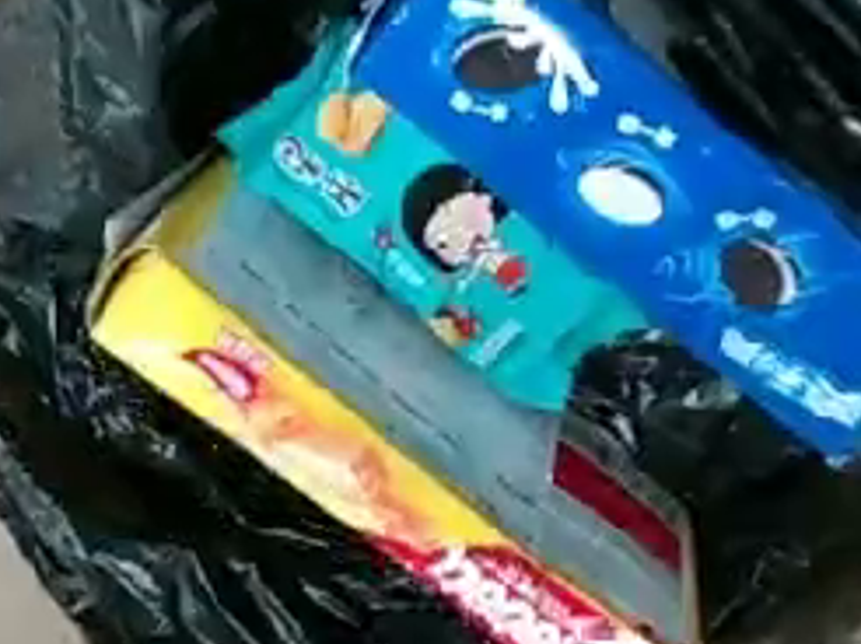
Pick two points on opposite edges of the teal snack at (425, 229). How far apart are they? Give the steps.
True size ≈ 12.2 cm
Edge pixels: (280, 86), (572, 374)
Size in the image = √((572 - 280)² + (374 - 86)²) = 410 px
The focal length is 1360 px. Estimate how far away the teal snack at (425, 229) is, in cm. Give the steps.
Depth = focal length · true size / size in the image = 1360 · 12.2 / 410 = 40.5 cm
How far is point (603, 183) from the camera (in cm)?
34.4
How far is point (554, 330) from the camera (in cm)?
40.8
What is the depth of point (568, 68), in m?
0.328
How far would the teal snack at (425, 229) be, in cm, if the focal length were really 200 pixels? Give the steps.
Depth = focal length · true size / size in the image = 200 · 12.2 / 410 = 6.0 cm
